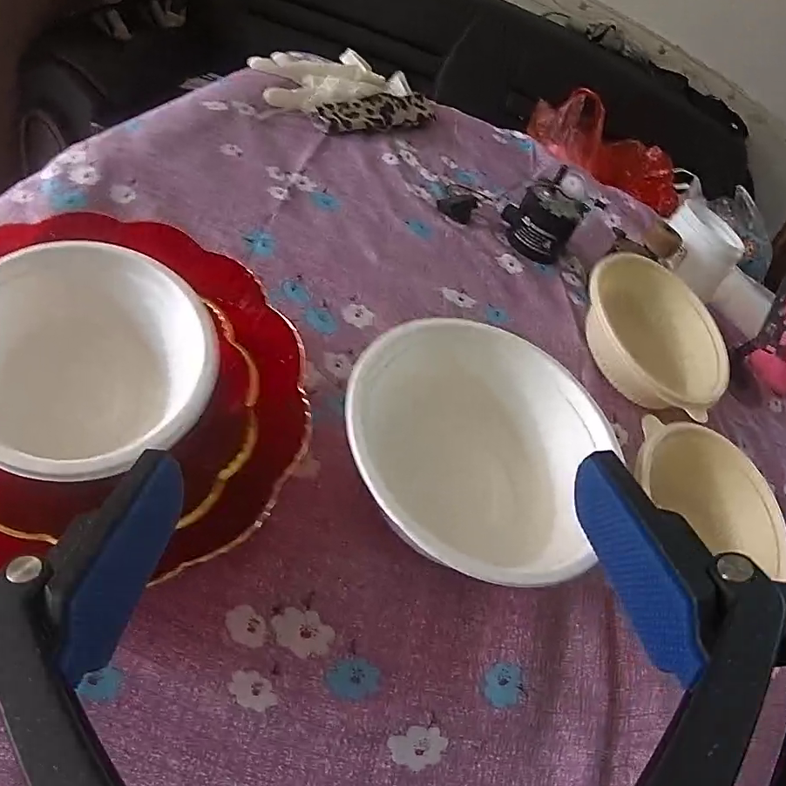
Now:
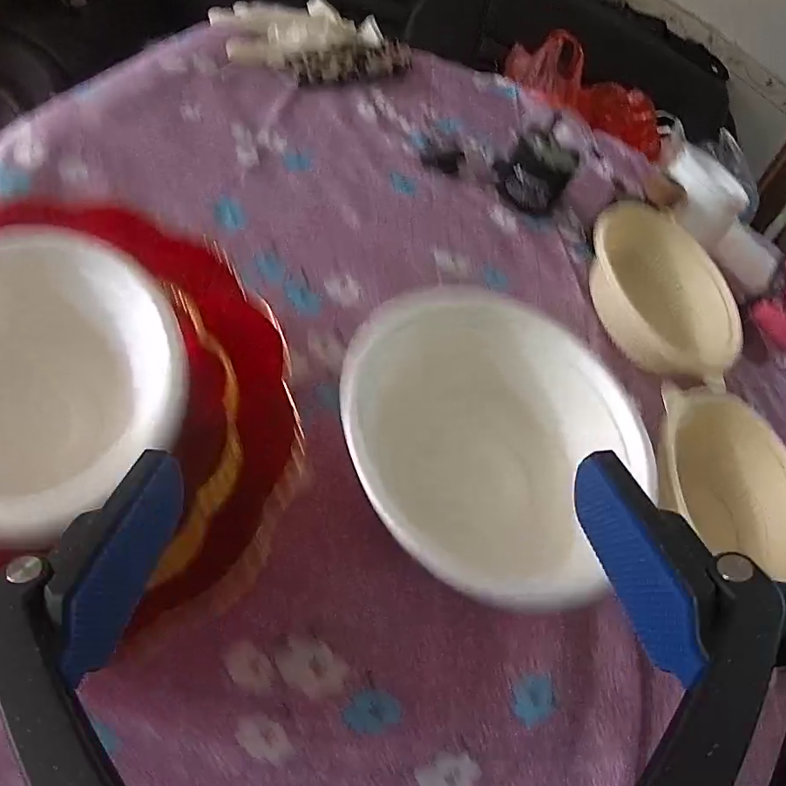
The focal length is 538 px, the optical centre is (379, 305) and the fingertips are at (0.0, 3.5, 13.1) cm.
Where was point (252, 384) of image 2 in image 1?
[272, 386]
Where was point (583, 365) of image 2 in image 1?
[569, 393]
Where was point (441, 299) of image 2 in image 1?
[443, 327]
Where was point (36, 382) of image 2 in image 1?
[81, 368]
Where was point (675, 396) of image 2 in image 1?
[657, 427]
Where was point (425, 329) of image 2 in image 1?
[426, 351]
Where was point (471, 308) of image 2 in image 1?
[469, 337]
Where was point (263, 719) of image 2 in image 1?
[254, 673]
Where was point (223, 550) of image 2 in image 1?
[234, 521]
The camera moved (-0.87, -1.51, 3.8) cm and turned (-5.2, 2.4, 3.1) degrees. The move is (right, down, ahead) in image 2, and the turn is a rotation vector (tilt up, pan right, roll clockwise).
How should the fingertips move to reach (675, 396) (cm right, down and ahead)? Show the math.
Match in image 1: (657, 427)
Lens distortion: too large to triangulate
Estimated depth: about 27.6 cm
Right of the camera: about 17.3 cm
Down from the camera: about 5.3 cm
Offset = (right, down, depth) - fingertips = (17.3, 5.3, 27.6) - (0.0, 3.5, 13.1) = (17.3, 1.8, 14.5) cm
Between the fingers? no
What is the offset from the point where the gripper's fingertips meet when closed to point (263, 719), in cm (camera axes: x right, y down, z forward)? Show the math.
Match in image 1: (254, 673)
Lens distortion: too large to triangulate
Estimated depth: about 14.7 cm
Right of the camera: about -4.2 cm
Down from the camera: about 14.8 cm
Offset = (right, down, depth) - fingertips = (-4.2, 14.8, 14.7) - (0.0, 3.5, 13.1) = (-4.2, 11.3, 1.6) cm
Between the fingers? no
